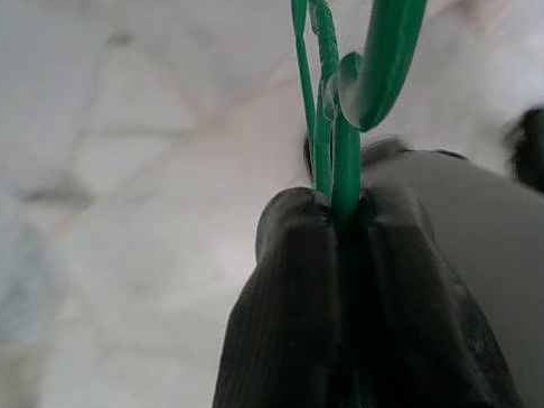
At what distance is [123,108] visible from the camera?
62.9 cm

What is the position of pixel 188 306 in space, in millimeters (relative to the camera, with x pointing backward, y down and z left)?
(-686, 149, 120)

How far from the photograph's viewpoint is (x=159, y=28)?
59.7 centimetres

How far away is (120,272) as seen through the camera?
0.682 meters

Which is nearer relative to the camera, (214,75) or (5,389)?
(214,75)

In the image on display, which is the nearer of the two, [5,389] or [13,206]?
[13,206]

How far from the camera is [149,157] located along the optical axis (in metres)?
0.628

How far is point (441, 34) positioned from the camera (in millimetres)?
559

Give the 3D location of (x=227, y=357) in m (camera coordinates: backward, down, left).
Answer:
(-0.068, 0.022, 0.006)

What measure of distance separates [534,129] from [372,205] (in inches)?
23.94

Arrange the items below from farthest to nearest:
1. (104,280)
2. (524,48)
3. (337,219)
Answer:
(104,280) > (524,48) > (337,219)

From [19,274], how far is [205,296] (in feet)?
0.909

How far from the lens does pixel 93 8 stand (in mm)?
605

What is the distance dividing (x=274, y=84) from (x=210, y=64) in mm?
89

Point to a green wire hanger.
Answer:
[334, 100]

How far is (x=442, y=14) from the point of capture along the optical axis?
55.3 cm

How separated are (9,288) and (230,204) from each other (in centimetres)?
36.2

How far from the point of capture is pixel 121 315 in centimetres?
70.0
